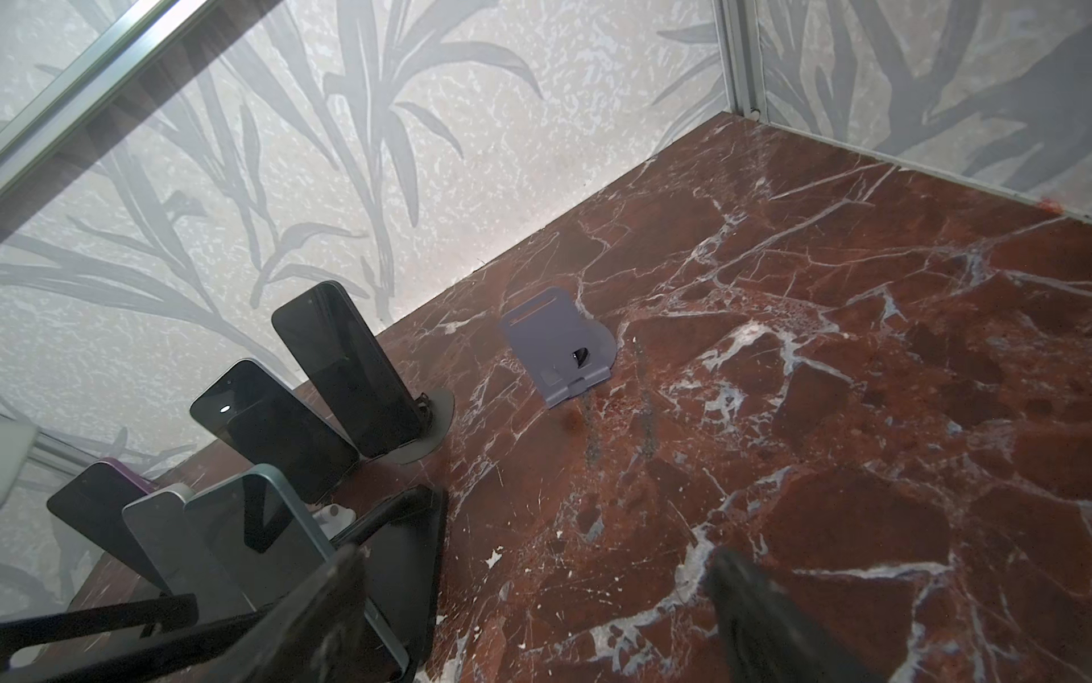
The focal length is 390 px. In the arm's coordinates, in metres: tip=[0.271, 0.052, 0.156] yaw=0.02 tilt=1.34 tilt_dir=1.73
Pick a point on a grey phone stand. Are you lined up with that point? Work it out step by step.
Grey phone stand: pixel (566, 349)
Spot straight below the gripper: (687, 678)
Offset right in the picture ≈ -0.026 m
Offset up in the picture ≈ 0.186 m
Picture right, in the arm's axes = (cos(yaw), sin(yaw)) = (cos(0.02), sin(0.02)) = (1.000, 0.020)
Picture up, in the arm's axes = (-sin(yaw), cos(yaw)) = (-0.020, 1.000)
Move = offset right × picture right + offset up × picture up = -0.026 × (1.000, 0.020) + 0.186 × (-0.020, 1.000) = (-0.030, 0.185) m
Target = tip + move = (0.271, 0.052) + (-0.030, 0.185) = (0.241, 0.237) m
Distance to move = √((-0.030)² + 0.185²) = 0.187 m
Lined up (within 0.02 m)? 0.187 ≥ 0.02, so no
